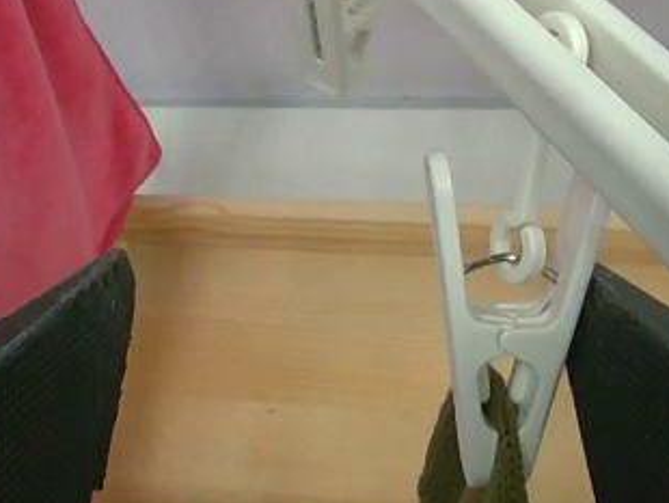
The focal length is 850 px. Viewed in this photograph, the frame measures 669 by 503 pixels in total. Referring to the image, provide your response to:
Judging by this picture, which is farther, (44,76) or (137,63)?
(137,63)

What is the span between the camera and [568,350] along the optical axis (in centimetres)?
13.3

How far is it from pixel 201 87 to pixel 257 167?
10.8 cm

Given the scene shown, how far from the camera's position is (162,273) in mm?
660

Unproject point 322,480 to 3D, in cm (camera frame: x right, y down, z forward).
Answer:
(-0.7, 14.7, 56.9)

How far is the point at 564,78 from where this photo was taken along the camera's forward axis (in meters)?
0.102

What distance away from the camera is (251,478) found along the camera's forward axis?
57.6 centimetres

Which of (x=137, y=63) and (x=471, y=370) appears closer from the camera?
(x=471, y=370)

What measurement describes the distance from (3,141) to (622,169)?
1.349 ft

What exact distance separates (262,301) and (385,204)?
0.117 metres

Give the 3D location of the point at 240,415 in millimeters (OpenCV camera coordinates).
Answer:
(-64, 111, 597)

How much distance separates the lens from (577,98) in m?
0.100

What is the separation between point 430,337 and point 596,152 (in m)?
0.514

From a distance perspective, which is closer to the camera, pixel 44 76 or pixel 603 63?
pixel 603 63

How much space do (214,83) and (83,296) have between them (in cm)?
65.0

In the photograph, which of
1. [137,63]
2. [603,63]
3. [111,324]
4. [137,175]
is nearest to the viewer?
[603,63]

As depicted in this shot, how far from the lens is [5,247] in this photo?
47.0 centimetres

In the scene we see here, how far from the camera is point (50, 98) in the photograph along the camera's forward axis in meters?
0.474

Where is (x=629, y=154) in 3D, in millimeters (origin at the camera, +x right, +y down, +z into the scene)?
(34, -11, 97)

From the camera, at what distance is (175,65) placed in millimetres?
734

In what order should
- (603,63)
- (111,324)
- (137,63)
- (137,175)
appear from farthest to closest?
(137,63)
(137,175)
(111,324)
(603,63)

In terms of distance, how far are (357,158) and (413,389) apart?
206 mm

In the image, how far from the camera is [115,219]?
610 millimetres
